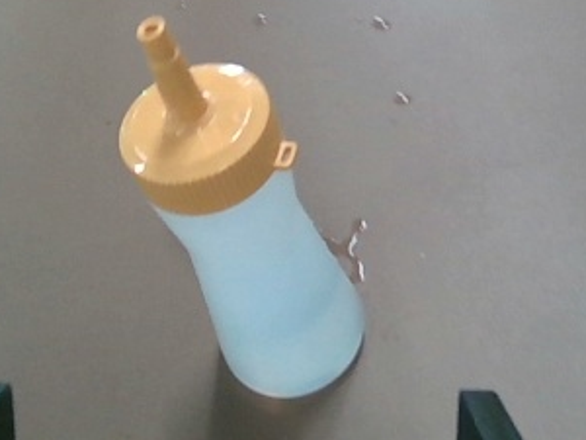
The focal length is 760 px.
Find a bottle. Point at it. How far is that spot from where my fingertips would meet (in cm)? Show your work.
Where the fingertips would meet: pixel (242, 406), depth ≈ 16.4 cm
Bottle: pixel (206, 151), depth ≈ 23.9 cm
Ahead = object depth - fingertip depth = 23.9 - 16.4 = 7.5 cm
Right of the fingertips ≈ -1.6 cm
Down from the fingertips ≈ -5.3 cm
Distance = √(ahead² + right² + down²) = √(7.5² + (-1.6)² + (-5.3)²) = 9.3 cm
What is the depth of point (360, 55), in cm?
48.3
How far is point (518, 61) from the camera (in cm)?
45.1
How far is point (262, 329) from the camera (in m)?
0.308
